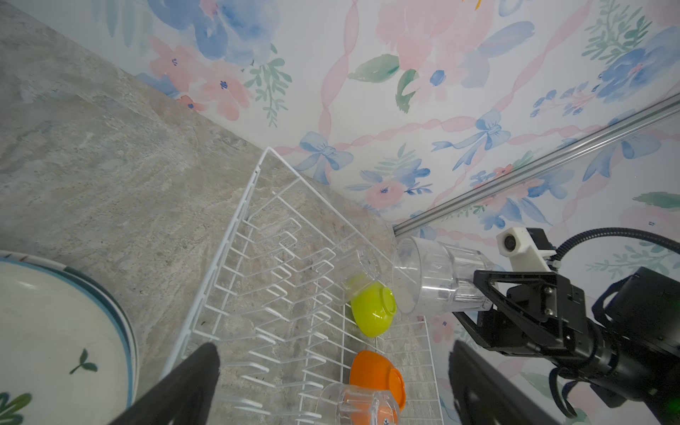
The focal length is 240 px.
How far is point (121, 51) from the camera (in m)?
0.324
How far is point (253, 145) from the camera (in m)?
0.473
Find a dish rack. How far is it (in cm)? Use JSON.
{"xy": [287, 337], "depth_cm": 36.7}
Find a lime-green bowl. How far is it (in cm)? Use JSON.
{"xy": [374, 304], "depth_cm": 46.2}
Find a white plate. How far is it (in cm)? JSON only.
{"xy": [67, 347], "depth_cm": 18.4}
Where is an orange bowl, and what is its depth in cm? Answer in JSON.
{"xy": [374, 374], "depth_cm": 39.0}
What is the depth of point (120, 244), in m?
0.253
